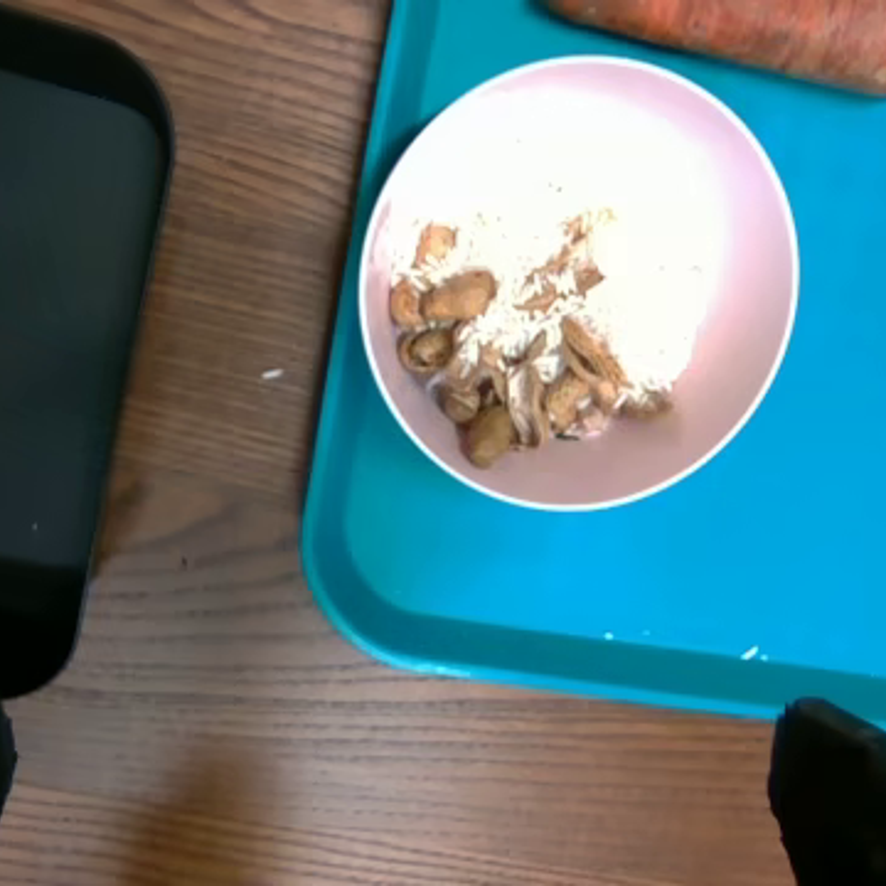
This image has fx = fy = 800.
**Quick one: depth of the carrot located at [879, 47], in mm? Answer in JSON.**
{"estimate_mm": 227}

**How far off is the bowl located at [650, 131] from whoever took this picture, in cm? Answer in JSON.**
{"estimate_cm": 21.8}

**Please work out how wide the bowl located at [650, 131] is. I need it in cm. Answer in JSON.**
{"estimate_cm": 11.9}

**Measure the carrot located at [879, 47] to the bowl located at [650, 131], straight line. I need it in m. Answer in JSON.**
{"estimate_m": 0.075}

